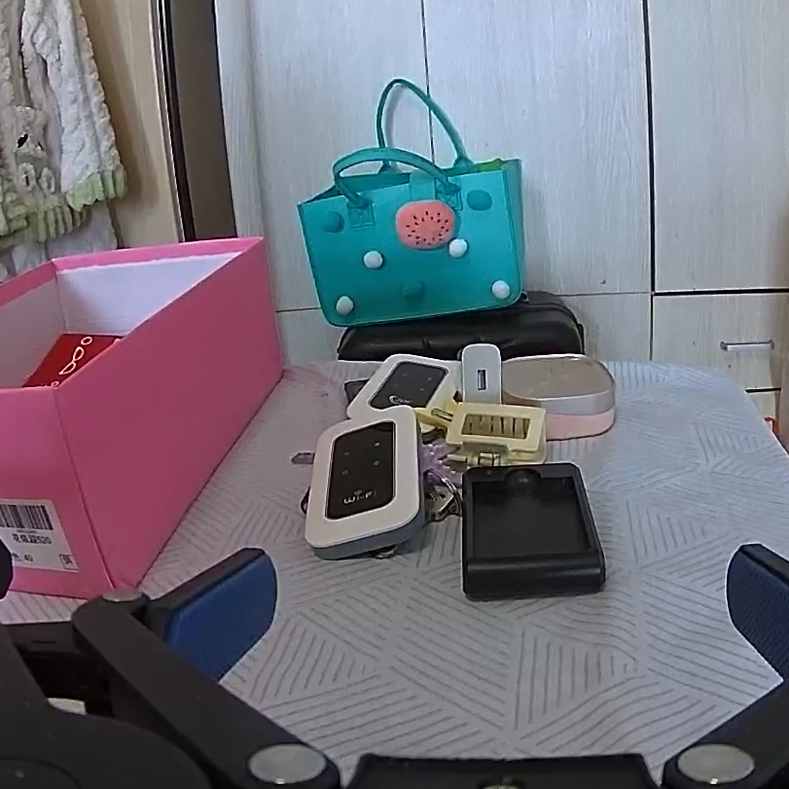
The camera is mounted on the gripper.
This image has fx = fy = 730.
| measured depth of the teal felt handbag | 0.992m. |
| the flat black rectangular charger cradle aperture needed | 0.061m. |
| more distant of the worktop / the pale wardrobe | The pale wardrobe. |
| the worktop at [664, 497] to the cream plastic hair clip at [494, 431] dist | 0.103m. |
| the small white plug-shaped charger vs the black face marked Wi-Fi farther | The small white plug-shaped charger. |
